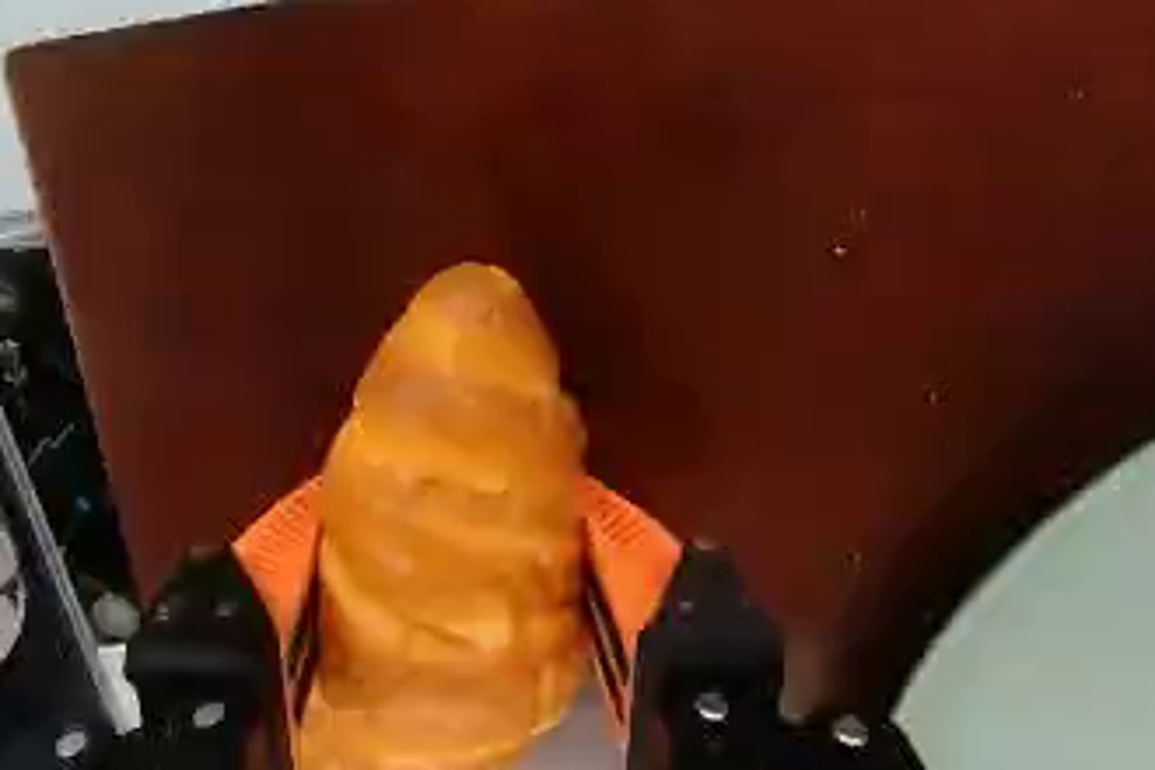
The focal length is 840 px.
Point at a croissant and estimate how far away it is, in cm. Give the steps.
Location: (456, 463)
Opposite edges: (318, 559), (580, 584)
Size in pixels = sqrt((580 - 318)^2 + (584 - 559)^2) = 263 px
True size: about 5.1 cm
Depth = focal length * true size / size in pixels = 840 * 5.1 / 263 = 16.3 cm
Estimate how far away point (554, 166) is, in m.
0.17
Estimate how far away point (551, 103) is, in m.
0.17
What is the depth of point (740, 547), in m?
0.19
